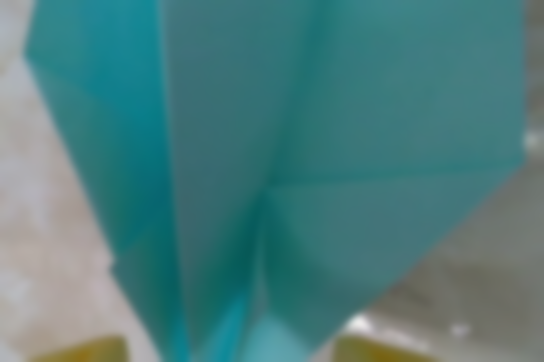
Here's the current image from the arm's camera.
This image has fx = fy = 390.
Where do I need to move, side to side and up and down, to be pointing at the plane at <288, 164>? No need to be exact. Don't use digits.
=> Right one centimetre, up four centimetres.
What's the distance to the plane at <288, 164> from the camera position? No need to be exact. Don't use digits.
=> Nine centimetres.
